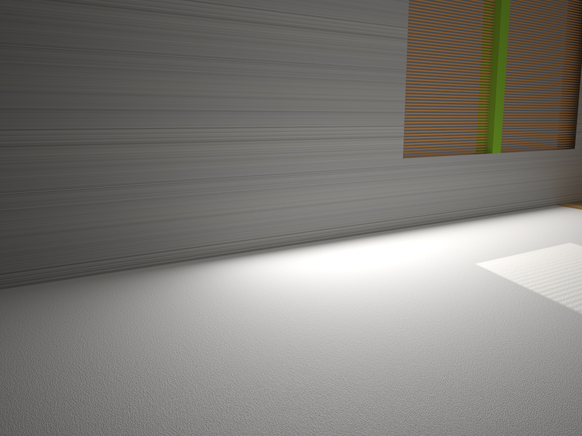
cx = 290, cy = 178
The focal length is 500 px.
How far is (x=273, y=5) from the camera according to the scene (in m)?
3.76

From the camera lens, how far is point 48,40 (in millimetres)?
3021

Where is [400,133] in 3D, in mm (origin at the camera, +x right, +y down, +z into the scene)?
(1002, -408, 4577)

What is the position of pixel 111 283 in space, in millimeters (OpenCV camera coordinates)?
(-1134, 667, 3168)

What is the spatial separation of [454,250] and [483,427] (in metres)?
2.35

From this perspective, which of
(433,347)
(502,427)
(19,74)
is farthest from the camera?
(19,74)

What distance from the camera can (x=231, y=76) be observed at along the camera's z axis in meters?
3.66

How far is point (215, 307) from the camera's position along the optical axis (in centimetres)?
279

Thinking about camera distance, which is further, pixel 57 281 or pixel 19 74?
pixel 57 281

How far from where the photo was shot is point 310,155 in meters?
4.10

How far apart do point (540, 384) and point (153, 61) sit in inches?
112

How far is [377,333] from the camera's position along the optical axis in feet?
8.16

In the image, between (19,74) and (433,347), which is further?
(19,74)

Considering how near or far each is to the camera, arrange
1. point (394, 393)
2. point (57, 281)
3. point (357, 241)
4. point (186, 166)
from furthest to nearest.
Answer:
point (357, 241) > point (186, 166) > point (57, 281) > point (394, 393)

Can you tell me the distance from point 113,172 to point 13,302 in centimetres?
96

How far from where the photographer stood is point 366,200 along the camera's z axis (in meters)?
4.46

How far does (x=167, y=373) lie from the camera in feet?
6.87

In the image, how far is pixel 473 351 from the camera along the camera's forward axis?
90.8 inches

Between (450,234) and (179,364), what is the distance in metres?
3.06

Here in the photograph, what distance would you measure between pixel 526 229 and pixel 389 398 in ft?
11.1

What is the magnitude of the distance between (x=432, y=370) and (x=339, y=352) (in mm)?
409

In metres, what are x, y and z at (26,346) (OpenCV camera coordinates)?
(-1.22, 0.78, 2.32)

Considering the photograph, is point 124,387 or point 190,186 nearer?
point 124,387
